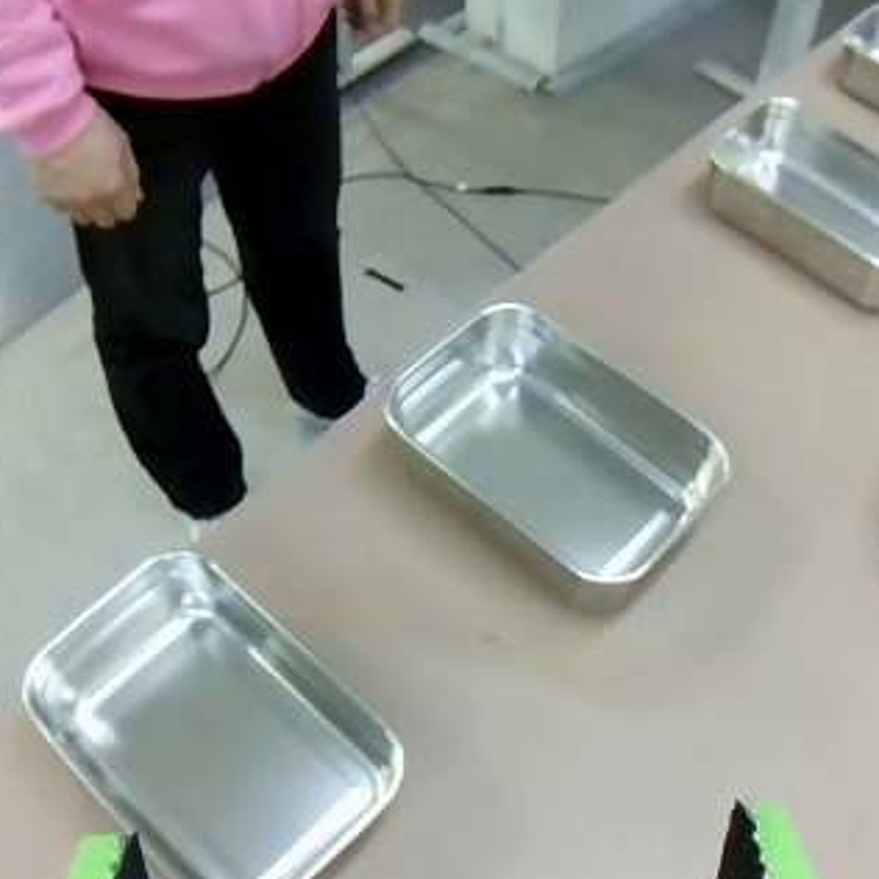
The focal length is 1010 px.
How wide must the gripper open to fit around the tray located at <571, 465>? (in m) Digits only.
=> 0.181
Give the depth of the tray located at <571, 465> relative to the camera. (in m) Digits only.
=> 0.603
